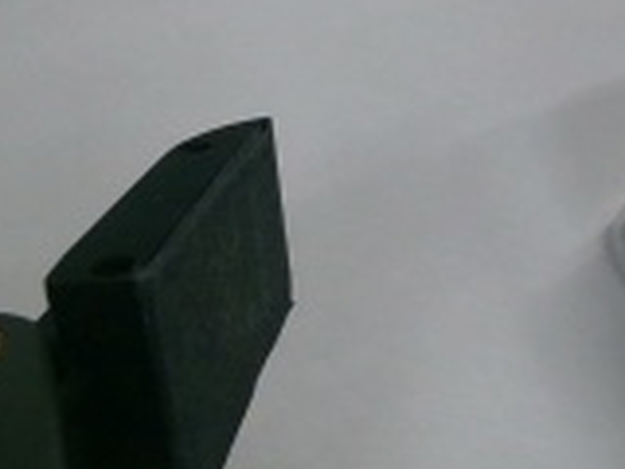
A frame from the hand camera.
Pixel x=572, y=369 has a depth from the camera of 7.3 inches.
The depth of pixel x=318, y=361 is 6.7 inches.
Of the two, pixel x=103, y=119 and pixel x=224, y=427, the farther is pixel x=103, y=119.
Out of pixel x=435, y=48 and pixel x=138, y=103, the one further from the camera is pixel x=435, y=48.
As the crow flies, pixel x=572, y=369 to pixel x=435, y=48 is 3.6 inches.
Judging by eye, pixel x=142, y=33 is 7.8 inches from the camera.
